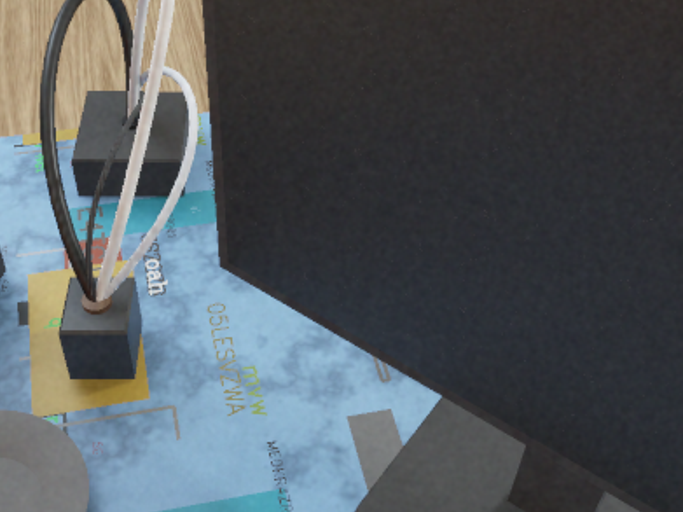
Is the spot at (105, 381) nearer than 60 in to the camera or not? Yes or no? yes
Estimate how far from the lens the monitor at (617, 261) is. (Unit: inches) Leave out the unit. 19.4
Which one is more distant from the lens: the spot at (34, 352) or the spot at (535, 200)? spot at (34, 352)
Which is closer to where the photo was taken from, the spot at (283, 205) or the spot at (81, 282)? spot at (283, 205)
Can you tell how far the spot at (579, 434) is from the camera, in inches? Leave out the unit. 23.4
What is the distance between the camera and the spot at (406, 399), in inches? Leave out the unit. 30.3
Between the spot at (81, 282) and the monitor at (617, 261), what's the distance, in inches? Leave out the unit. 16.0
